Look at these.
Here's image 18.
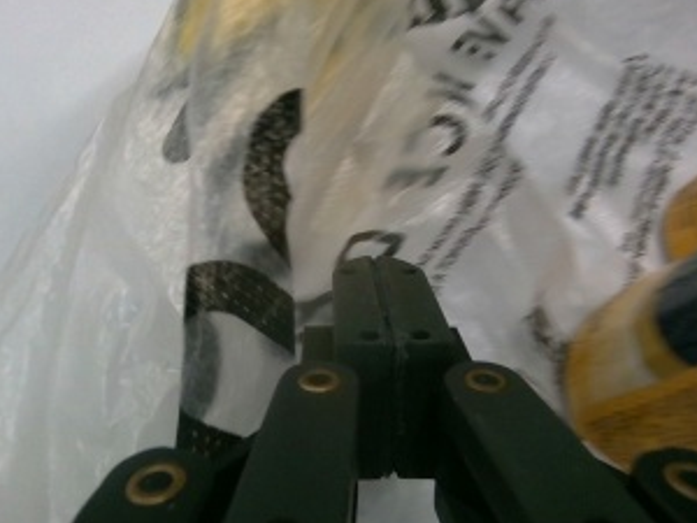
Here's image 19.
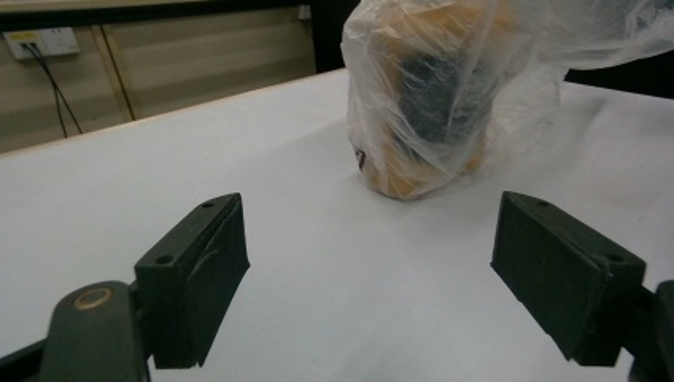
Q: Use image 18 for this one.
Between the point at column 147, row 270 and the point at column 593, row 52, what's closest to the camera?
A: point at column 147, row 270
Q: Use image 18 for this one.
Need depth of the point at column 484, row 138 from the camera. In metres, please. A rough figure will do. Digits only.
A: 0.16
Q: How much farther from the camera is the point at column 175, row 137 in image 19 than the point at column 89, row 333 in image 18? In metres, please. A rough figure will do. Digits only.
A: 0.29
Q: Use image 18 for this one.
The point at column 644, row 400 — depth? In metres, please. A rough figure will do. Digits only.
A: 0.10
